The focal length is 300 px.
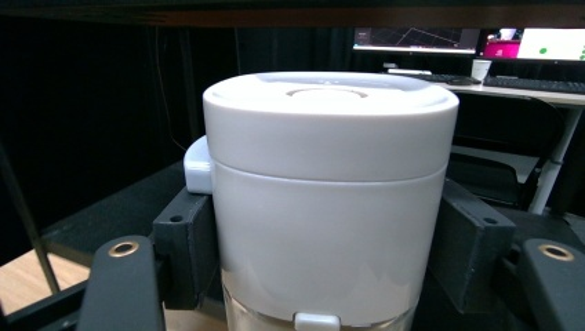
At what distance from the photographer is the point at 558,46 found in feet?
4.464

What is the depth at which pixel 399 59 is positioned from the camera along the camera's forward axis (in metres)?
1.802

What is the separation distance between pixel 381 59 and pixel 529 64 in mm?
747

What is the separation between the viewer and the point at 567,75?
4.548 ft

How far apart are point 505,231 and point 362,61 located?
202.9 cm

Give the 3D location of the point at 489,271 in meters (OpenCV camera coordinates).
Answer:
(0.046, 0.025, 0.069)

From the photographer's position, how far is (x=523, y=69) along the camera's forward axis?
148.3 centimetres

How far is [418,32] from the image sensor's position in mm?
1650

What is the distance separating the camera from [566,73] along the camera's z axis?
1.390m

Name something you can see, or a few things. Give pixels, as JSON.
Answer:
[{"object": "container", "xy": [327, 200]}]

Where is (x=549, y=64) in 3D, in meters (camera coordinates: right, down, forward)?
(1.208, -0.474, 1.396)

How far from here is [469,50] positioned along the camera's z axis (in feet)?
5.133

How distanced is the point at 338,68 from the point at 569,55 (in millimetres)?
1161

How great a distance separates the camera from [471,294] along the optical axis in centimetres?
7.1
